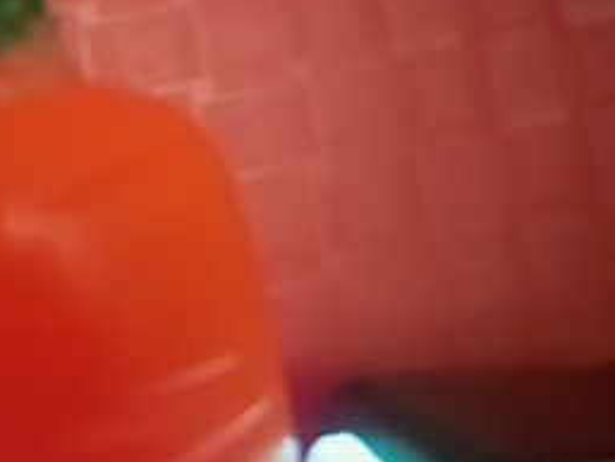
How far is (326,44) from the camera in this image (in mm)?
81

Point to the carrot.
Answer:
(37, 324)

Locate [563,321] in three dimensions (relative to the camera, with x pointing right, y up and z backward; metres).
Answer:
(0.026, -0.009, -0.089)

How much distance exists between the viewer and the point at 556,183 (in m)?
0.09

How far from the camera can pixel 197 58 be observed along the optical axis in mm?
77

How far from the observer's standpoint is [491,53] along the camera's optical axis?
8.7 cm

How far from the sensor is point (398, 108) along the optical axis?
84mm

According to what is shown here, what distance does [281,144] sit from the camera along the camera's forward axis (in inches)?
3.14

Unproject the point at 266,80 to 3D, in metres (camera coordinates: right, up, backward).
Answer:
(-0.004, 0.015, -0.079)

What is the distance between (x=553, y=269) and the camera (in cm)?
8.9

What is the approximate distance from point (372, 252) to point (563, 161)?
2.3 cm

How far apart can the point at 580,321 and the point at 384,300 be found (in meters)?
0.02

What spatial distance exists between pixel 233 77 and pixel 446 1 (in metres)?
0.02

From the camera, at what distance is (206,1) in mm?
77
